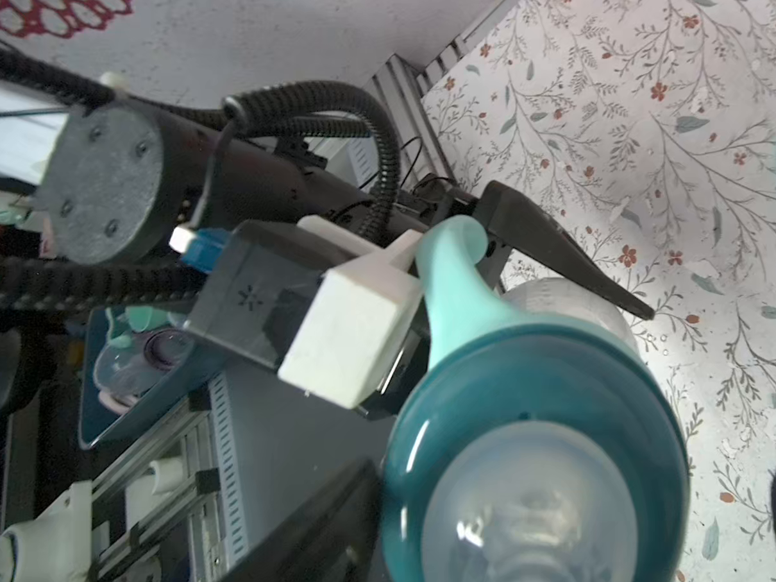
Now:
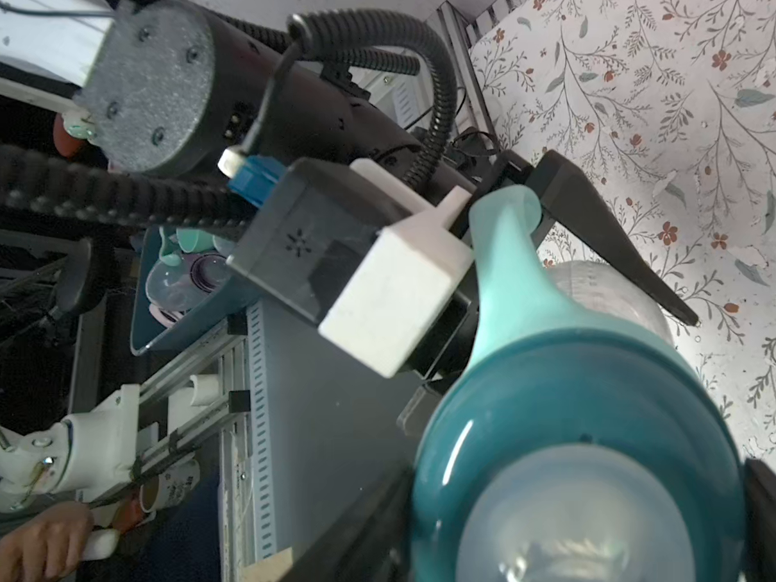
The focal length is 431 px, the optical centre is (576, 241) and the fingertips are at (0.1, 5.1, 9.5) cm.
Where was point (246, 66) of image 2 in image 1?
[194, 153]
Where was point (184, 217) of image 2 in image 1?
[140, 295]
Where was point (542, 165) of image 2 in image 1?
[485, 195]
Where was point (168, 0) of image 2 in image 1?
[118, 100]
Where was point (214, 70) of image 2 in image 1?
[163, 161]
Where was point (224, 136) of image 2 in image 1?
[177, 220]
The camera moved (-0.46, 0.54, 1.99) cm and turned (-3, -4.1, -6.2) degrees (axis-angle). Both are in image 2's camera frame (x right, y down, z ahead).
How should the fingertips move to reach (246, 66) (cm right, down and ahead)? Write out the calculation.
Same point in image 1: (194, 153)
Lens distortion: small, but non-square pixels can throw off triangulation
Depth by eye ≈ 14.6 cm
Right of the camera ≈ -11.2 cm
Down from the camera ≈ -5.5 cm
From the fingertips = (right, down, depth) − fingertips = (-11.2, -5.5, 14.6) − (0.1, 5.1, 9.5) = (-11.3, -10.6, 5.1) cm
If I closed now, would that point be between the fingertips? no
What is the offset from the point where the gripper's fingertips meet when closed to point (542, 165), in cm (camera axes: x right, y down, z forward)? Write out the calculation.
Same point in image 1: (485, 195)
Lens distortion: small, but non-square pixels can throw off triangulation
Depth by eye ≈ 17.2 cm
Right of the camera ≈ -1.4 cm
Down from the camera ≈ -2.8 cm
From the fingertips = (right, down, depth) − fingertips = (-1.4, -2.8, 17.2) − (0.1, 5.1, 9.5) = (-1.5, -7.9, 7.7) cm
If I closed now, would that point be between the fingertips? no
